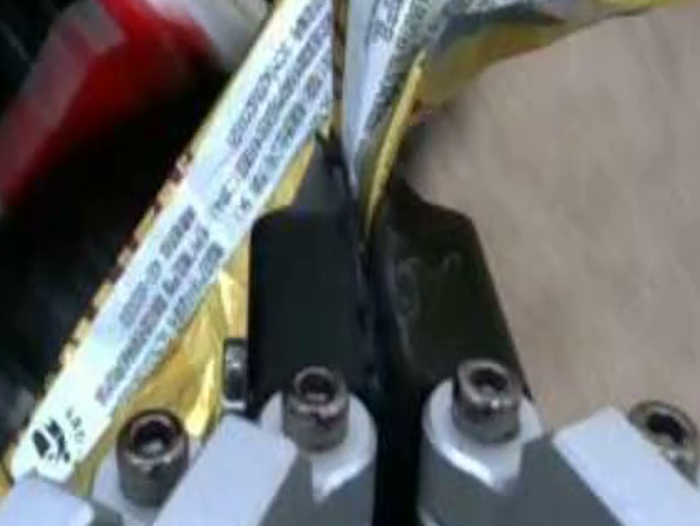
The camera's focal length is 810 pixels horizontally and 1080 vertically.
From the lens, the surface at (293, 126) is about 144 mm away.
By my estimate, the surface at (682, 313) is 682 mm from the camera.
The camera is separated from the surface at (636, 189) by 704 mm.
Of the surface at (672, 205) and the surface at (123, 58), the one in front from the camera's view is the surface at (123, 58).
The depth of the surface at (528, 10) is 125 mm.
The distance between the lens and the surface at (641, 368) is 650 mm.
